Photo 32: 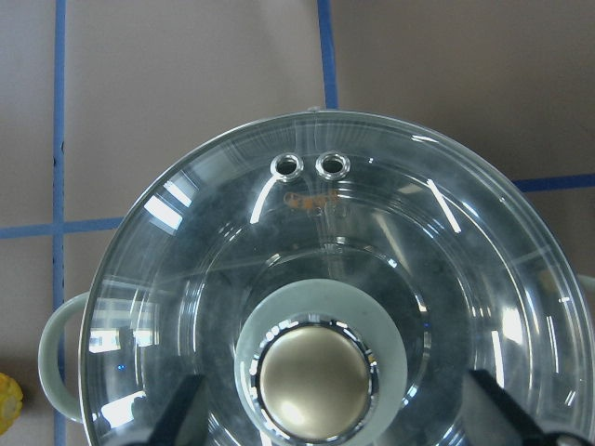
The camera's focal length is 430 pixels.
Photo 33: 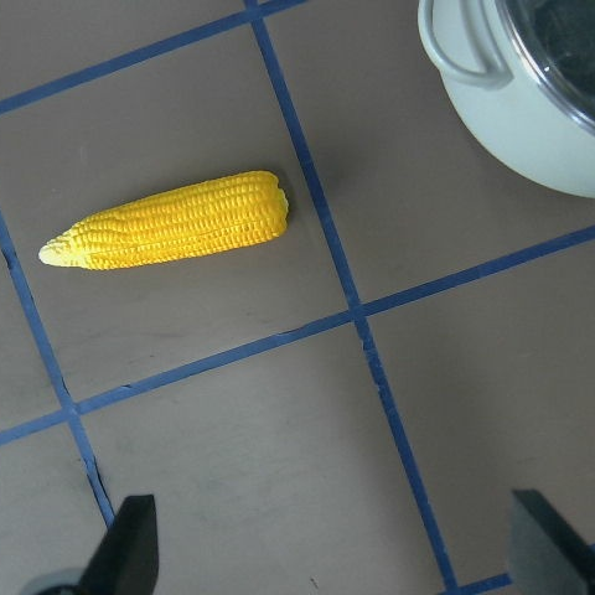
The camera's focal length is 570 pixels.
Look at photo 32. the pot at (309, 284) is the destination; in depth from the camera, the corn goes closer
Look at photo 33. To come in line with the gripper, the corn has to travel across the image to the right.
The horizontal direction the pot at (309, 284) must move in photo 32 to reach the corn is left.
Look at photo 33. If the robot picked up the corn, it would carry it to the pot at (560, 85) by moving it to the right in the frame.
